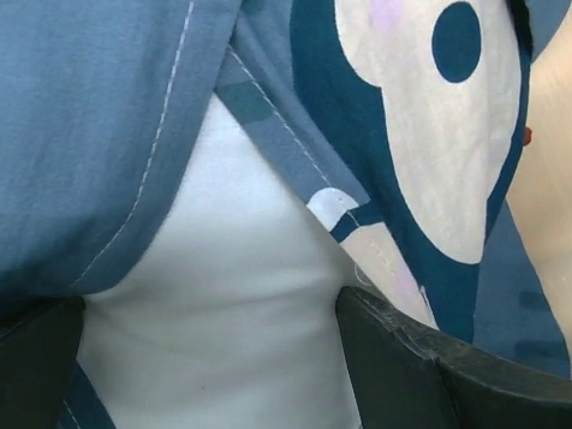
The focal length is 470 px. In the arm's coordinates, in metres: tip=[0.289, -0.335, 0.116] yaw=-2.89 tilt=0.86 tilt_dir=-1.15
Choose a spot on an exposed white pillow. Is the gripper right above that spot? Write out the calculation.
Exposed white pillow: pixel (225, 274)
Spot straight below the gripper: (209, 295)
Error right in the picture ≈ 0.009 m
Error up in the picture ≈ 0.009 m
Picture right, in the arm's axes = (cos(yaw), sin(yaw)) = (cos(-2.89), sin(-2.89)) = (-0.969, -0.249)
Picture up, in the arm's axes = (-sin(yaw), cos(yaw)) = (0.249, -0.969)
Move = error right · picture right + error up · picture up = 0.009 · (-0.969, -0.249) + 0.009 · (0.249, -0.969) = (-0.006, -0.011) m
New position = tip + move = (0.289, -0.335) + (-0.006, -0.011) = (0.283, -0.346) m
Length of the move = √((-0.006)² + (-0.011)²) = 0.013 m
Lined up (within 0.02 m)? 0.013 < 0.02, so yes
